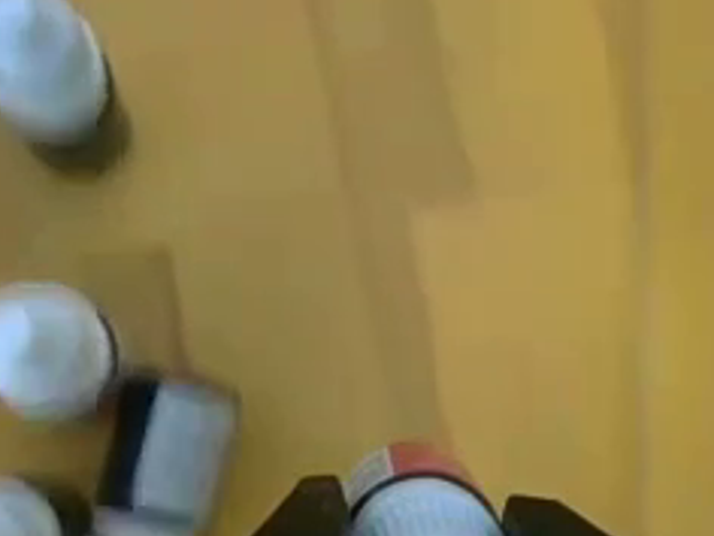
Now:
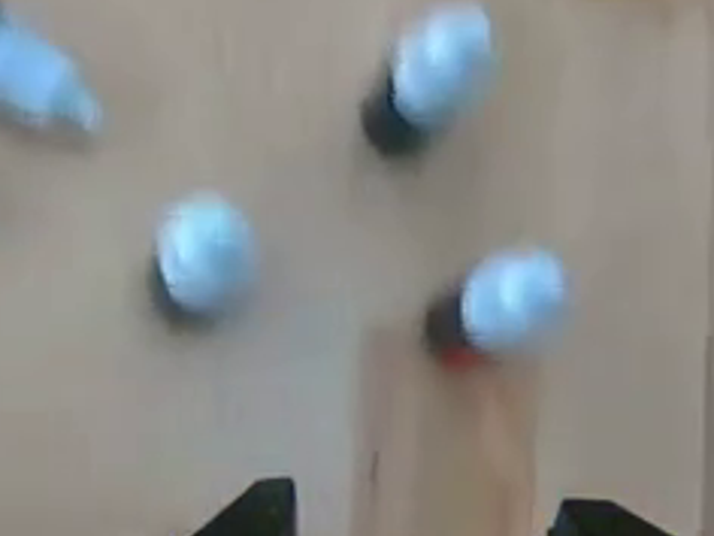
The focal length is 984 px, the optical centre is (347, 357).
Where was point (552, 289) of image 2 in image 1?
out of view
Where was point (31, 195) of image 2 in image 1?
out of view
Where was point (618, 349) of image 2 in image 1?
out of view
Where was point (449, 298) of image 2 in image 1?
out of view
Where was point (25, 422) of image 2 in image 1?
out of view
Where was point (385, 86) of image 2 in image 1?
out of view
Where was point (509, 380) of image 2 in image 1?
out of view
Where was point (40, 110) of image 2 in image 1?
out of view
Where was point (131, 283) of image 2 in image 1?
out of view
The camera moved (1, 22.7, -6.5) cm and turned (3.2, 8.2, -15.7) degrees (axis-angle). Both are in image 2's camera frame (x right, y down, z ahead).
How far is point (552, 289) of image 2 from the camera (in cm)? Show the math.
Same point in image 1: out of view, so can't triangulate
Depth by eye ≈ 18.4 cm
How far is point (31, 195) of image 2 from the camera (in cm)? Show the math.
Same point in image 1: out of view, so can't triangulate
Depth by eye ≈ 20.6 cm
